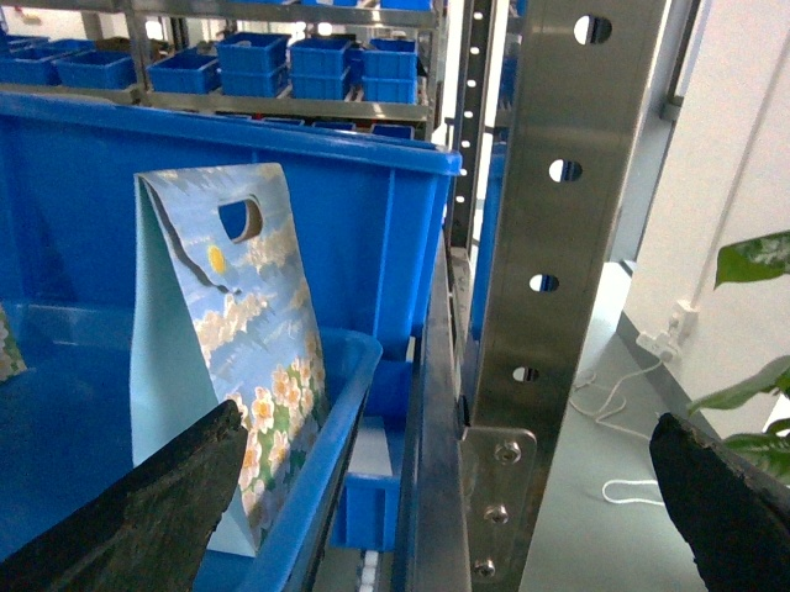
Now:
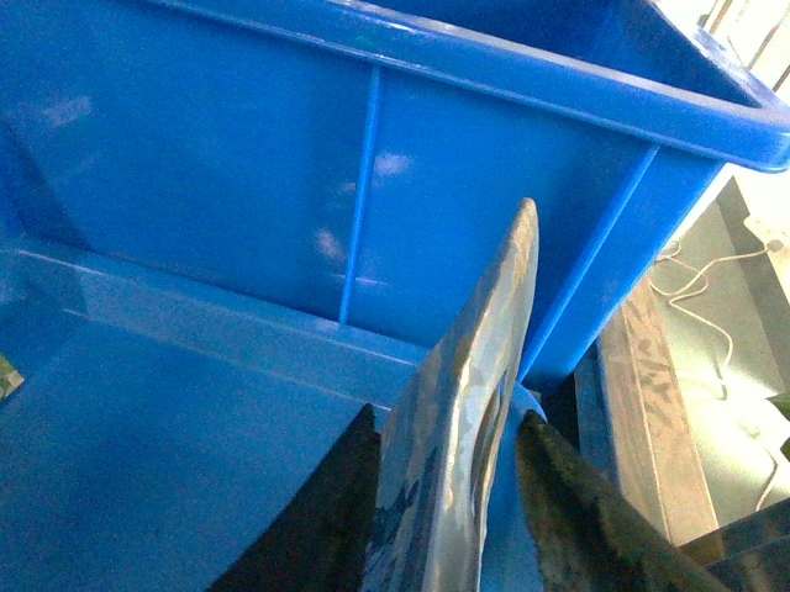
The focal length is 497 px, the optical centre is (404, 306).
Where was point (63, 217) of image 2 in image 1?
[65, 276]
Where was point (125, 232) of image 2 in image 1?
[107, 280]
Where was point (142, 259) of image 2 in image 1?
[116, 300]
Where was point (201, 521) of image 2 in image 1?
hidden
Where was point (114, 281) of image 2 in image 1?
[95, 315]
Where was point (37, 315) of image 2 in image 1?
[33, 347]
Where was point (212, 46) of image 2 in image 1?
[174, 153]
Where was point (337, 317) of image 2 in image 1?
hidden
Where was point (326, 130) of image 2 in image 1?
hidden
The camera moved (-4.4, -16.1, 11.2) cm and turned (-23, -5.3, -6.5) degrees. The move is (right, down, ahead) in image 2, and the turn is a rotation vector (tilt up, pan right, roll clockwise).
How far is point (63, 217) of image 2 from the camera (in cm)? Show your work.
Same point in image 1: (65, 276)
Lens distortion: small
Without the rotation = (65, 276) rotated by (23, 5.3, 6.5) degrees = (109, 27)
Disparity in y = 27 - 217 = -190 px
Pixels from centre = 27 - 306 = -279 px
Depth = (focal length * move down - pixels from centre * move ahead) / disparity = (497 * (-16.1) - (-279) * 11.2) / (-190) = (-8001.7 - (-3124.8)) / (-190) = -4876.9 / (-190) = 25.7 cm
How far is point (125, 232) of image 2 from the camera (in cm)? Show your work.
Same point in image 1: (107, 280)
Lens distortion: small
Without the rotation = (107, 280) rotated by (23, 5.3, 6.5) degrees = (152, 36)
Disparity in y = 36 - 232 = -196 px
Pixels from centre = 36 - 306 = -270 px
Depth = (focal length * move down - pixels from centre * move ahead) / disparity = (497 * (-16.1) - (-270) * 11.2) / (-196) = (-8001.7 - (-3024)) / (-196) = -4977.7 / (-196) = 25.4 cm
